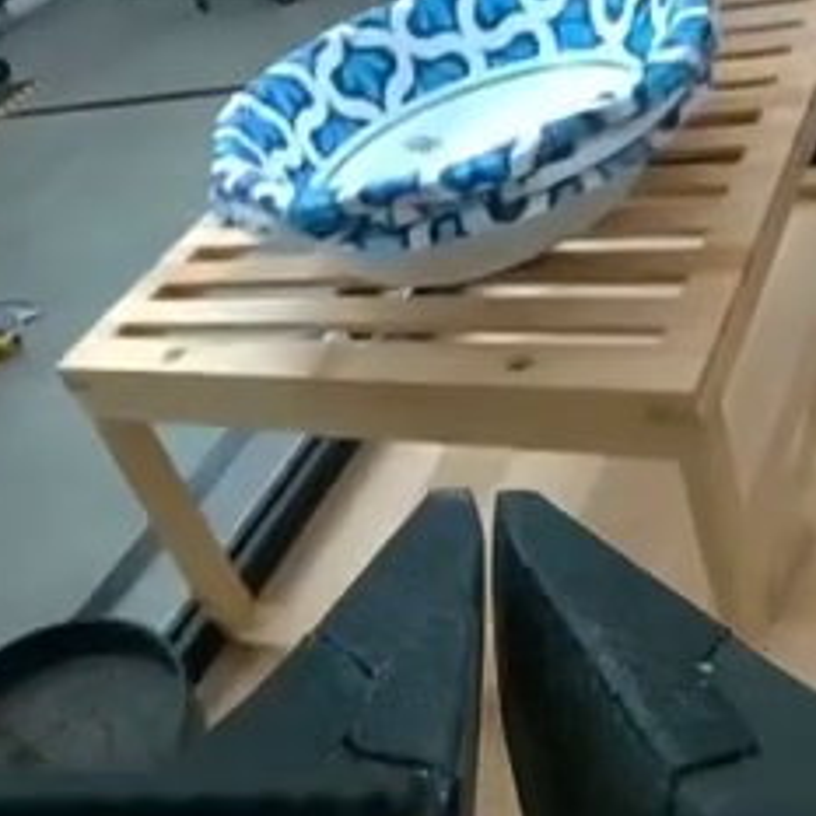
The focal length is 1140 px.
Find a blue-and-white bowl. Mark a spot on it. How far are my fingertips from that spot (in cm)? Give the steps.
Where the fingertips would meet: pixel (486, 538), depth ~ 11.0 cm
Blue-and-white bowl: pixel (467, 103), depth ~ 46.3 cm
Forward = object depth - fingertip depth = 46.3 - 11.0 = 35.3 cm
Right of the fingertips ~ 2.5 cm
Down from the fingertips ~ -11.6 cm
Straight-line distance = sqrt(forward**2 + right**2 + down**2) = sqrt(35.3**2 + 2.5**2 + (-11.6)**2) = 37.2 cm
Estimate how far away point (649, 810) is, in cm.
6.1
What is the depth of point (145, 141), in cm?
386.1
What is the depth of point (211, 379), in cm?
40.0
